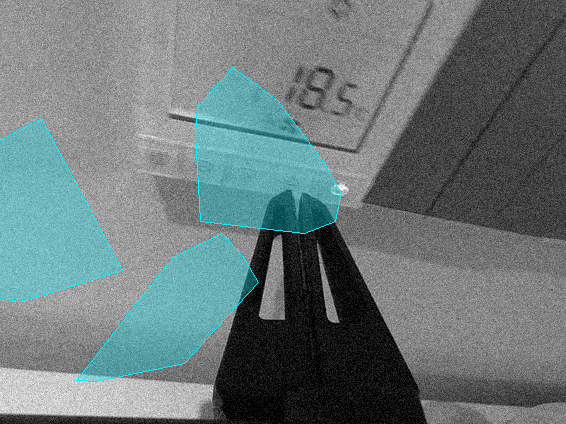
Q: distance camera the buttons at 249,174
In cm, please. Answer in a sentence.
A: The distance from the camera to the buttons at 249,174 comes out to 13.6 cm.
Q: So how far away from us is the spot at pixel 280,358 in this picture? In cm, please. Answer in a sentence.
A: The spot at pixel 280,358 is at a depth of 7.4 cm.
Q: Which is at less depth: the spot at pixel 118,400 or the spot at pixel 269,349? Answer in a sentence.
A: Of the two, the spot at pixel 118,400 and the spot at pixel 269,349, the one nearest the camera is the spot at pixel 269,349.
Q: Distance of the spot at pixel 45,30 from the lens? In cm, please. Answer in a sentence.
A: Relative to the camera, the spot at pixel 45,30 sits at a depth of 11.5 cm.
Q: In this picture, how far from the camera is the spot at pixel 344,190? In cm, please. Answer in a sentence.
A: The picture puts the spot at pixel 344,190 at a depth of 14.3 cm.
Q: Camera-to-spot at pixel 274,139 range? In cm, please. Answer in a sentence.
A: The z-distance from the camera to the spot at pixel 274,139 is 12.8 cm.
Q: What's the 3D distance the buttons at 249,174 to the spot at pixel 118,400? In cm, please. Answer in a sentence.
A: Taking depth into account, the buttons at 249,174 and the spot at pixel 118,400 are 18.6 cm apart.
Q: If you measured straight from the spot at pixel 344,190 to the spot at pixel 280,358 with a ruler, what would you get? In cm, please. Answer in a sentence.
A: A straight line from the spot at pixel 344,190 to the spot at pixel 280,358 would be 8.2 cm long.
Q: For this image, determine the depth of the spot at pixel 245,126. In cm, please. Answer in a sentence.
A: The spot at pixel 245,126 appears at a camera distance of 12.4 cm.
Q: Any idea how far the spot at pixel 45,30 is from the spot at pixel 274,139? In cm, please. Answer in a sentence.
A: The actual distance between the spot at pixel 45,30 and the spot at pixel 274,139 is close to 7.9 cm.
